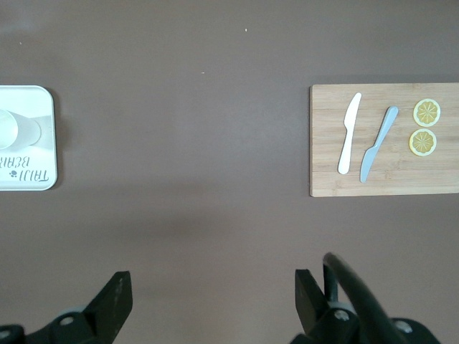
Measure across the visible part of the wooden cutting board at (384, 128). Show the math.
Actual size ≈ 23.7 cm
Endpoints: (384, 84), (384, 194)
Size in pixels = 194 - 84 = 110 px
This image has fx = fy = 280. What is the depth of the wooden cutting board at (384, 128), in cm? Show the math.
Depth = focal length × actual size / size in pixels = 280 × 23.7 / 110 = 60.3 cm
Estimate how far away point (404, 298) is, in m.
0.64
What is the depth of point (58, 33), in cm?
57.6
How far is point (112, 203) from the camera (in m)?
0.61
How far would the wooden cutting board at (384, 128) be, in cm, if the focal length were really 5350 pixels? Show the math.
Depth = focal length × actual size / size in pixels = 5350 × 23.7 / 110 = 1152.7 cm
